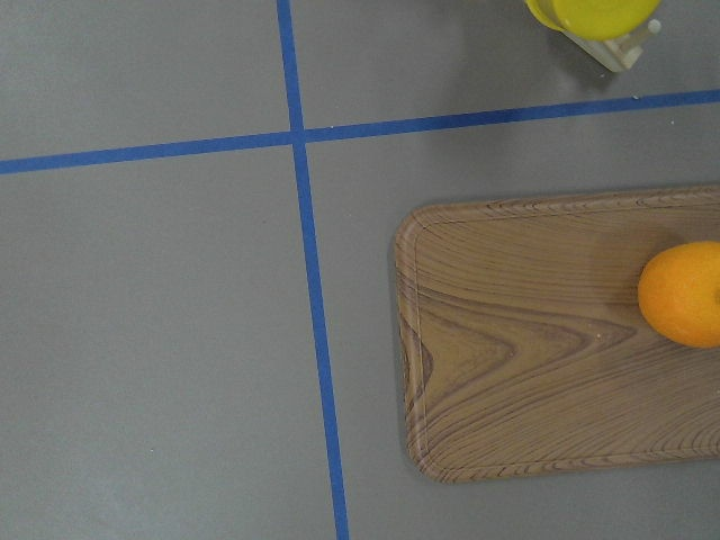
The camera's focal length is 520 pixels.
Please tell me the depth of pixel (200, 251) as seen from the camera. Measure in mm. 405 millimeters.
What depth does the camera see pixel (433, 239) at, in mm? 395 millimeters.
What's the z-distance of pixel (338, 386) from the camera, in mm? 416 millimeters.
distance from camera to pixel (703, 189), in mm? 404 millimeters.
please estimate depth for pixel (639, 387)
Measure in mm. 409 millimeters.
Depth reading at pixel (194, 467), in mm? 417 millimeters.
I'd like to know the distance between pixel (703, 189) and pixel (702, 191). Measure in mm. 3 millimeters.
